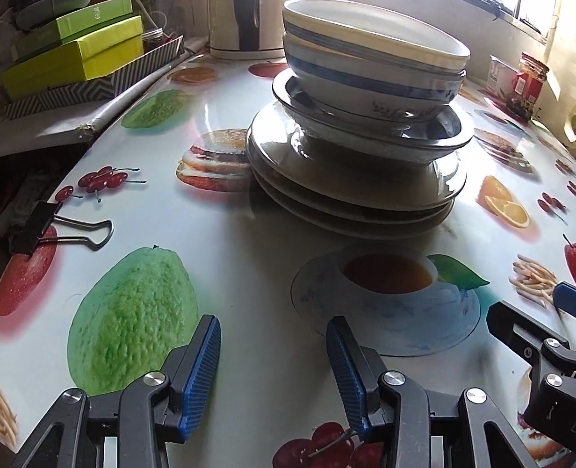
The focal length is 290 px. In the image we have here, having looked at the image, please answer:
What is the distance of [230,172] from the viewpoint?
195mm

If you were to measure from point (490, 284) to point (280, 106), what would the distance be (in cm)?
19.0

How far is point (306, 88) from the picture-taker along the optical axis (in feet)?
0.473

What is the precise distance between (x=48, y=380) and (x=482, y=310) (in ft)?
0.787

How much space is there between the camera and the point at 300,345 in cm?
12.1

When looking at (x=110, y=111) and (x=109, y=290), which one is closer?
(x=109, y=290)

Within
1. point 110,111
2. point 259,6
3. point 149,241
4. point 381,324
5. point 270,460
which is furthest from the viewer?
point 259,6

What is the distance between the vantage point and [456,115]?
0.155m

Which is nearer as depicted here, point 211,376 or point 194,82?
point 211,376

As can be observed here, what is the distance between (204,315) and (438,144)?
136mm

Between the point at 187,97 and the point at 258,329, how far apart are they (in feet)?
0.882

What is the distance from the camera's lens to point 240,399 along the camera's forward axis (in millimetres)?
103

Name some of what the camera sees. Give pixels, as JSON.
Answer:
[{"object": "shiny steel dish", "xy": [436, 133]}]

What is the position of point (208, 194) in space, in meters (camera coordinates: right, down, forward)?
(-0.051, -0.026, 0.181)

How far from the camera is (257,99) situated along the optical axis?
0.276 m

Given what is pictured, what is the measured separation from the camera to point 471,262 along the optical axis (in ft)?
0.513

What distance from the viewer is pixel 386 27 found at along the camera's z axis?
0.153m

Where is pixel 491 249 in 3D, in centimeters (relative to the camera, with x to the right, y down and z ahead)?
(14.3, 0.9, 16.4)
